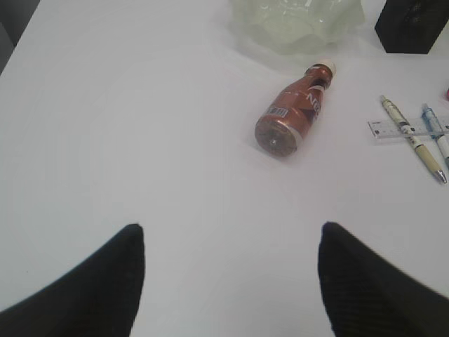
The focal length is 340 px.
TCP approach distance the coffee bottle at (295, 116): 28 cm
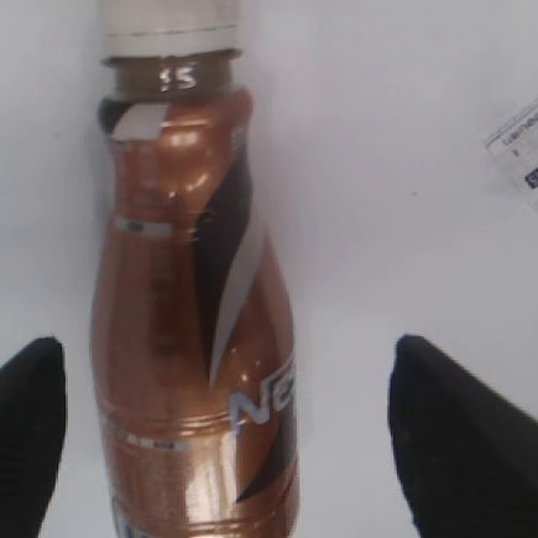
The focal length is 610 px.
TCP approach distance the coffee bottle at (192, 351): 2 cm
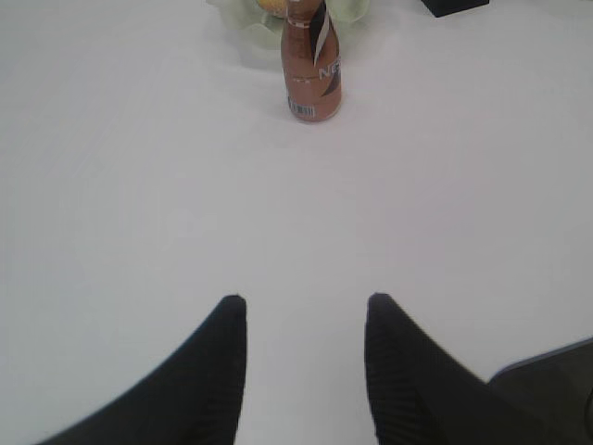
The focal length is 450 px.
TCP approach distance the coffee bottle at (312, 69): 35 cm
